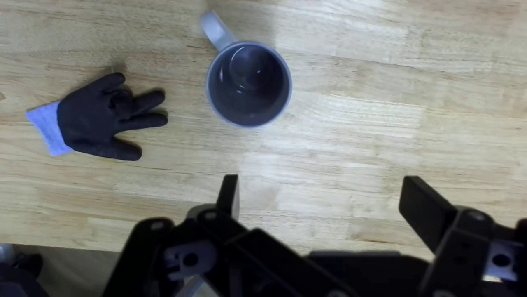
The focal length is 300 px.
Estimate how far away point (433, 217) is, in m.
0.130
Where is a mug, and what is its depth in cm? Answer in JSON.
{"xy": [248, 84], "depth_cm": 40.1}
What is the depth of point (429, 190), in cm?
13.7
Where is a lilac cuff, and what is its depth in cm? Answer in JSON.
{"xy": [50, 128], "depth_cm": 42.6}
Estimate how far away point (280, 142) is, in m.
0.455
